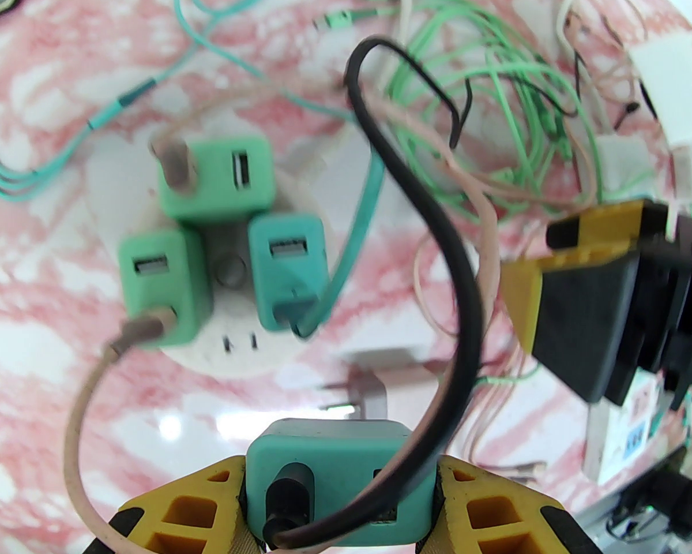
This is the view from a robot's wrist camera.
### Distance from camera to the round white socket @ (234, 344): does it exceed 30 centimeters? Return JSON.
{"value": false}

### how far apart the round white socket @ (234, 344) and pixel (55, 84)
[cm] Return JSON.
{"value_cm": 19.4}

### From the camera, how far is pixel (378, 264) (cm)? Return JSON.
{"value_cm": 21.5}

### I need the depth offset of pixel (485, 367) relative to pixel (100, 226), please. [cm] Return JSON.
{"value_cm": 6.2}

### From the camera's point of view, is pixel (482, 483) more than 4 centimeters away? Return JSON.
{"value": true}

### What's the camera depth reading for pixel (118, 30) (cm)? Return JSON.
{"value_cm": 16.4}

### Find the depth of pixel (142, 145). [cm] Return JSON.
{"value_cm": 17.8}

